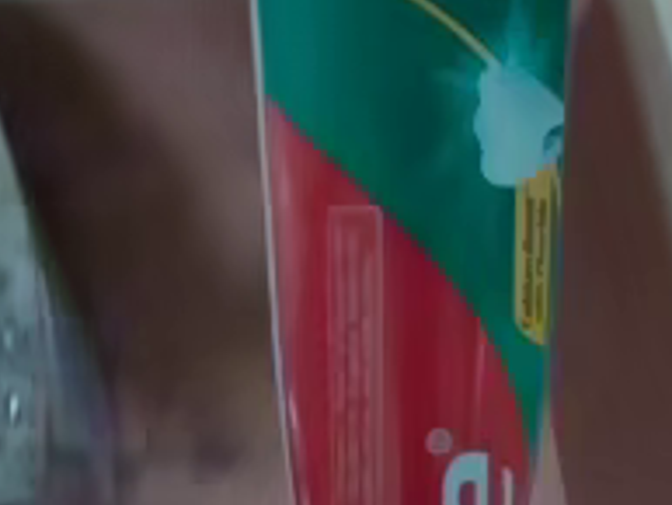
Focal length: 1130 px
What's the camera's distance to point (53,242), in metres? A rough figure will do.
I'd say 0.24 metres.
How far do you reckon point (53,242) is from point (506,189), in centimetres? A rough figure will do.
About 18 centimetres.
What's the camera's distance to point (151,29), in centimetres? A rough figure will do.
18 centimetres or so.
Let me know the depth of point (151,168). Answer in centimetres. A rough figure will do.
About 24 centimetres.
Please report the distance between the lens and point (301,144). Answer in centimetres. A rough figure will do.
Around 7 centimetres.
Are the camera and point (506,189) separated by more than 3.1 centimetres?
yes
